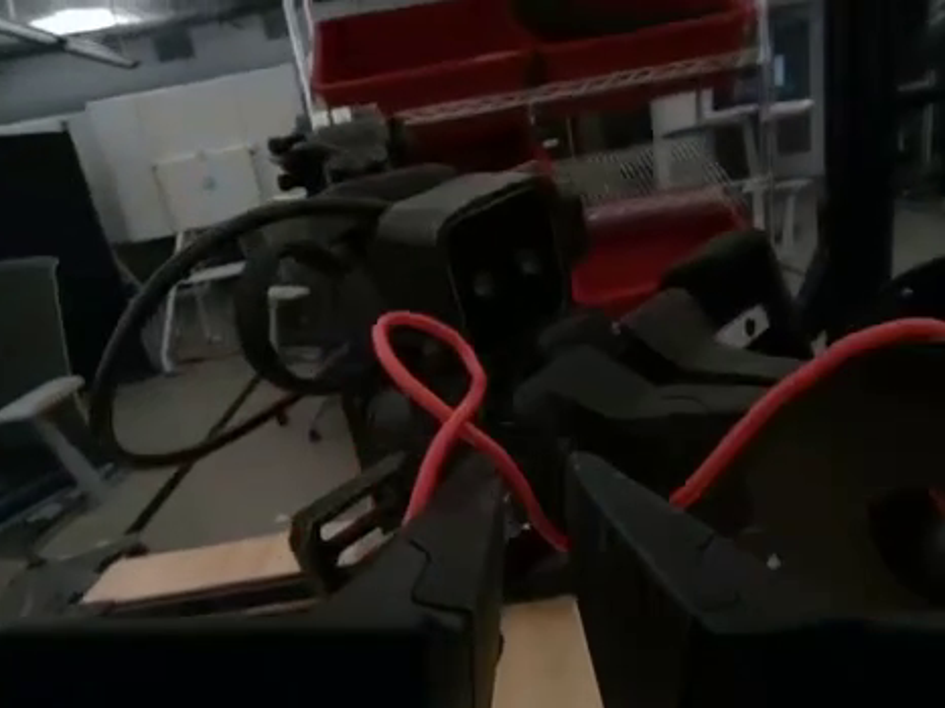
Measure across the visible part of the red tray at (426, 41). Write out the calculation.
Physical span ≈ 56.5 cm
Edge pixels: (315, 72), (529, 40)
Span in the image = sqrt((529 - 315)^2 + (72 - 40)^2) = 216 px
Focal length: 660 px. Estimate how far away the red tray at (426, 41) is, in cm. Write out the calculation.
Distance = focal length * physical span / span in the image = 660 * 56.5 / 216 = 172.6 cm
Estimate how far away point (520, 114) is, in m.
1.73
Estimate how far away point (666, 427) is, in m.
0.15
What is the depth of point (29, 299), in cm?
181.9
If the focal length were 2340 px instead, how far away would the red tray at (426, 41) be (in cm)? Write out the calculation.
Distance = focal length * physical span / span in the image = 2340 * 56.5 / 216 = 612.1 cm
